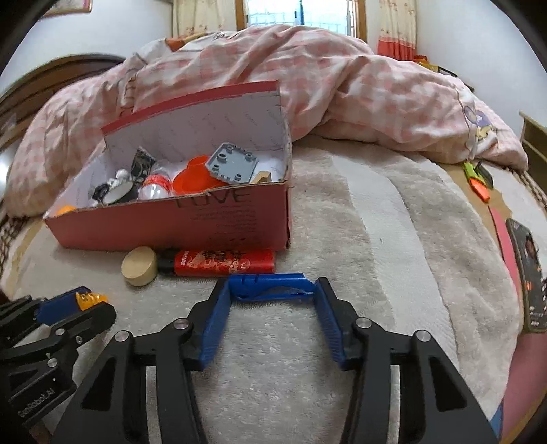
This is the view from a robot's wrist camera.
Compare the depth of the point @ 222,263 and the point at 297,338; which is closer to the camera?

the point at 297,338

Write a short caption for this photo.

Gripper near an open box of small items

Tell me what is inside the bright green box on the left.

The box is reddish, not green; it holds assorted small items.

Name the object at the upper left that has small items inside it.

It is an open box with reddish sides.

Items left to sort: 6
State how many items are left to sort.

There are 6 items left to sort.

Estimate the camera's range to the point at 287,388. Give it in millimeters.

80 millimeters

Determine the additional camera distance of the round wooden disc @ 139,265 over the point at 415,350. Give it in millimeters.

68 millimeters

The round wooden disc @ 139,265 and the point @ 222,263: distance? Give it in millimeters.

63 millimeters

